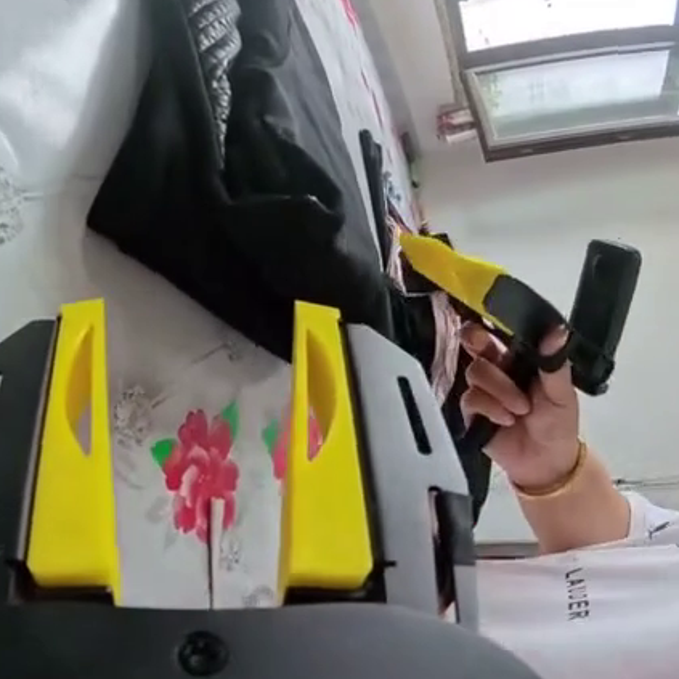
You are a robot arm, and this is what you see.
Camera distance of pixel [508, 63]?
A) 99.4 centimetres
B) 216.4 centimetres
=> B
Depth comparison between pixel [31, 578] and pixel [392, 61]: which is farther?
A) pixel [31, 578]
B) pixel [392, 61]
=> B
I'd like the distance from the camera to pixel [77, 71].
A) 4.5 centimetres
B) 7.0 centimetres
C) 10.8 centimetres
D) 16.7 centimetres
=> D
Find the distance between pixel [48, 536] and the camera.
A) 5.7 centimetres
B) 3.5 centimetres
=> A
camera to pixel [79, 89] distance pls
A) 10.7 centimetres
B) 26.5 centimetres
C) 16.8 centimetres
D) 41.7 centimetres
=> C
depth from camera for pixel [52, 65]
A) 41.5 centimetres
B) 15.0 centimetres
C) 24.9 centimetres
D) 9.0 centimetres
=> B
